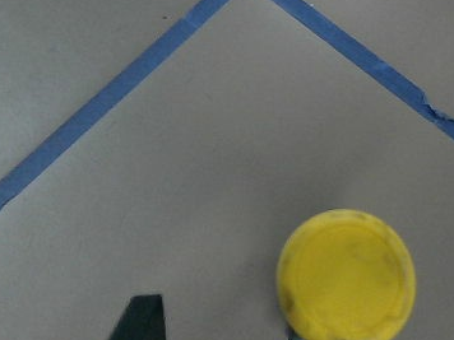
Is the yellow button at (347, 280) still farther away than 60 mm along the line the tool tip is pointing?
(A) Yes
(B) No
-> (B) No
